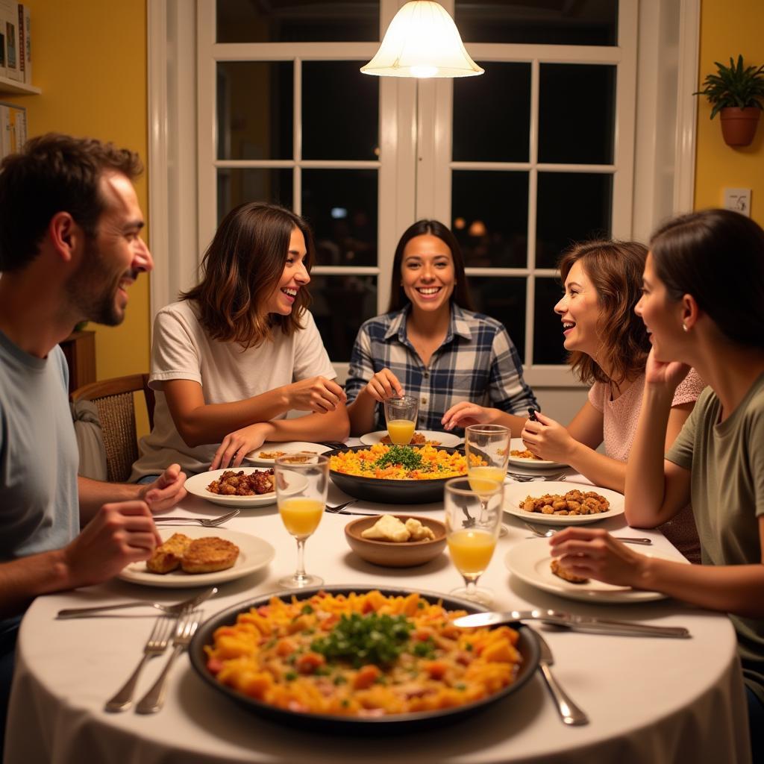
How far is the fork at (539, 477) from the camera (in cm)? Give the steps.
Endpoints: (507, 477), (566, 477)
Physical span ≈ 14.3 cm
Apparent span = 566 − 507 = 59 px
Focal length ≈ 870 px
Depth = focal length × physical span / apparent span = 870 × 14.3 / 59 = 210.9 cm
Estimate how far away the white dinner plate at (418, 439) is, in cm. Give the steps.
Endpoints: (360, 436), (463, 440)
Physical span ≈ 29.3 cm
Apparent span = √((463 − 360)² + (440 − 436)²) = 103 px
Depth = focal length × physical span / apparent span = 870 × 29.3 / 103 = 247.5 cm
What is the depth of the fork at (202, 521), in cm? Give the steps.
Endpoints: (155, 521), (239, 513)
Physical span ≈ 16.6 cm
Apparent span = √((239 − 155)² + (521 − 513)²) = 84 px
Depth = focal length × physical span / apparent span = 870 × 16.6 / 84 = 171.9 cm
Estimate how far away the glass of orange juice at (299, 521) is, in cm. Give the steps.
Endpoints: (302, 454), (302, 588)
Physical span ≈ 21.6 cm
Apparent span = 588 − 454 = 134 px
Depth = focal length × physical span / apparent span = 870 × 21.6 / 134 = 140.2 cm
